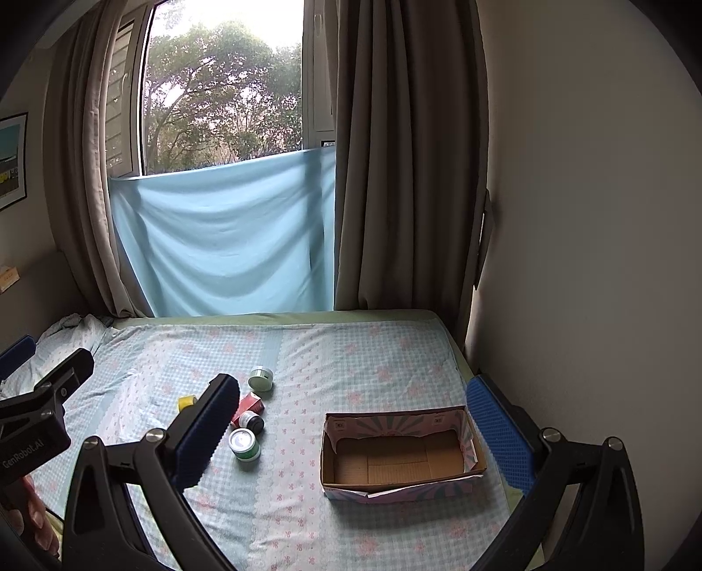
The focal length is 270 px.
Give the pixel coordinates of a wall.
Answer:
(592,220)

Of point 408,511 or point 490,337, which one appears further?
point 490,337

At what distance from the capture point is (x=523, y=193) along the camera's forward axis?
25.21 inches

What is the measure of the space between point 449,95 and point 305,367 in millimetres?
1043

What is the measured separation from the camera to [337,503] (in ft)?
1.46

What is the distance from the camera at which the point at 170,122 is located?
2.767 feet

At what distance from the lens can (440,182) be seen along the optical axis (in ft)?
2.88

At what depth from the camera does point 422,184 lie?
86.6cm

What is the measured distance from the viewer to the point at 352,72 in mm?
658

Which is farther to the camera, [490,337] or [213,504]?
[490,337]

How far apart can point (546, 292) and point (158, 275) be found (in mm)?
1670

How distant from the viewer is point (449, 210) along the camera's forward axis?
2.956ft

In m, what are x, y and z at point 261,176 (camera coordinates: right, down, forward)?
(-0.379, -0.520, 1.002)

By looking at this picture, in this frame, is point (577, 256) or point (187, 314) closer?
point (577, 256)

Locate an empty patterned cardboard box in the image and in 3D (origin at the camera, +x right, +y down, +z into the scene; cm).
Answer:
(401,453), at (11.5, 35.2, 54.3)

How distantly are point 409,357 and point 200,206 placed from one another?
1079mm

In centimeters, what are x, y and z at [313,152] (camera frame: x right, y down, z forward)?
(-15.7, -60.1, 97.4)

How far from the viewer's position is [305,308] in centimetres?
132.3

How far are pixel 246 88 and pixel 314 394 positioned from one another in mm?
1235
